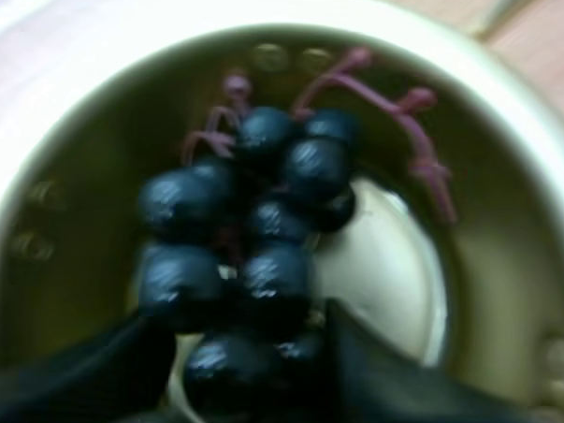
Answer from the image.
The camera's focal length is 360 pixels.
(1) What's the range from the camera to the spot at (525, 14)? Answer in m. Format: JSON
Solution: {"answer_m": 0.145}
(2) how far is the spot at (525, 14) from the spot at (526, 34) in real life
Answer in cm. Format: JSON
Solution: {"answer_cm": 0.9}
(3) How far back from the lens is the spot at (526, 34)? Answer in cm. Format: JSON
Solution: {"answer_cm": 14.3}
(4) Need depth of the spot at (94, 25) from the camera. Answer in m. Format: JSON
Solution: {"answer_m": 0.177}
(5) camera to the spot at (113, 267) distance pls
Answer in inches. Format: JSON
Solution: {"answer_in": 5.6}
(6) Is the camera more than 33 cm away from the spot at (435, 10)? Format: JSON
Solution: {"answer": false}
